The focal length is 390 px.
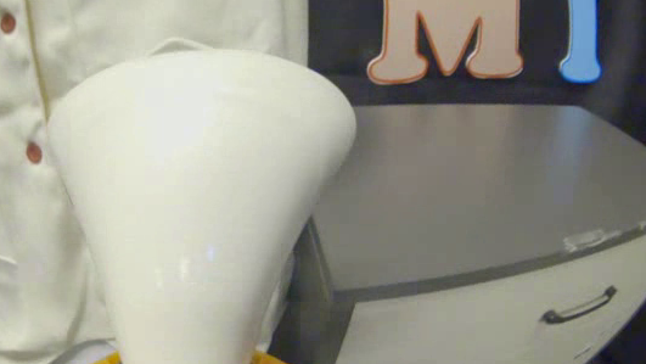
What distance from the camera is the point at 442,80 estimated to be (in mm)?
592

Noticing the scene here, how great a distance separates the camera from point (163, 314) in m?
0.095

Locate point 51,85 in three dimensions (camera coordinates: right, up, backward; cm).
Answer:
(-15.6, 6.9, -18.6)

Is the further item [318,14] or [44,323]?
[318,14]

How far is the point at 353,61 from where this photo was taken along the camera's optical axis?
1.826ft

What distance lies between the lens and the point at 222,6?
0.632 feet

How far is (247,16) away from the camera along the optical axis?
20.0 cm

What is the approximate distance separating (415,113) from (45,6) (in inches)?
15.07

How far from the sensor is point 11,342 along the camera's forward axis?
251 mm

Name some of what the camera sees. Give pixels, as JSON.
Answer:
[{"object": "grey-topped cabinet", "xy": [500, 224]}, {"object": "white garment steamer", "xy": [196, 224]}]

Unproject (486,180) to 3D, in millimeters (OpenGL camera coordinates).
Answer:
(154, 1, -340)

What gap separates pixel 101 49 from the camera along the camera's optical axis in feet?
0.603

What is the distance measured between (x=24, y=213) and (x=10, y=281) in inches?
3.47

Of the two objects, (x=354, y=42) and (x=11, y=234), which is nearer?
(x=11, y=234)

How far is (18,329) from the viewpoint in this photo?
25.1 centimetres

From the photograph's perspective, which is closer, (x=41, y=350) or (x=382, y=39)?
(x=41, y=350)

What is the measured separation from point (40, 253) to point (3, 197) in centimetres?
5.8

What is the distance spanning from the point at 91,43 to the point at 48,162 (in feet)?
0.315
